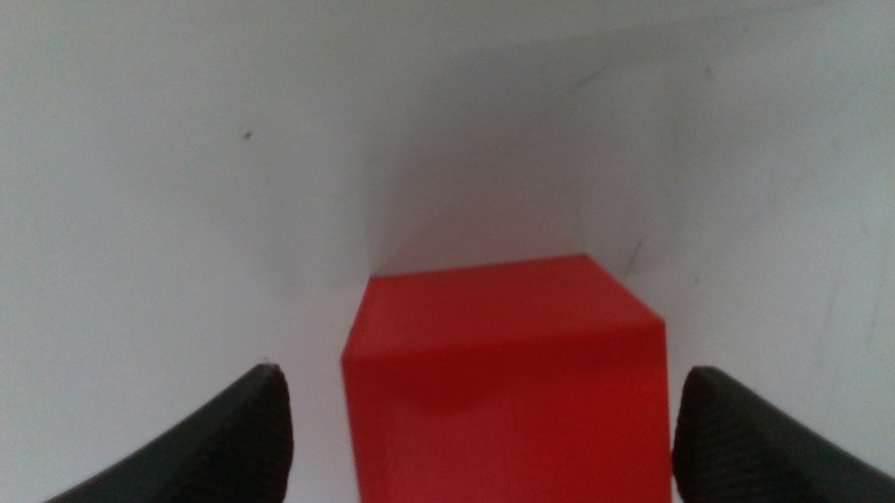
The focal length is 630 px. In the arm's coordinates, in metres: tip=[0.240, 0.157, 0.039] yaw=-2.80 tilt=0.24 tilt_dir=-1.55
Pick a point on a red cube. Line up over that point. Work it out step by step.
Red cube: pixel (506, 377)
Going straight down, the gripper lands at: (477, 425)
Gap right in the image ≈ 0.003 m
Gap up in the image ≈ 0.014 m
Image right, in the arm's axes = (cos(yaw), sin(yaw)) = (cos(-2.80), sin(-2.80)) = (-0.942, -0.335)
Image up, in the arm's axes = (-sin(yaw), cos(yaw)) = (0.335, -0.942)
Move = gap right × image right + gap up × image up = 0.003 × (-0.942, -0.335) + 0.014 × (0.335, -0.942) = (0.002, -0.014) m
Goal = tip + move = (0.240, 0.157) + (0.002, -0.014) = (0.242, 0.143) m
Distance to move = √(0.002² + (-0.014)²) = 0.014 m
Lined up to begin with (within 0.02 m)? 0.014 < 0.02, so yes
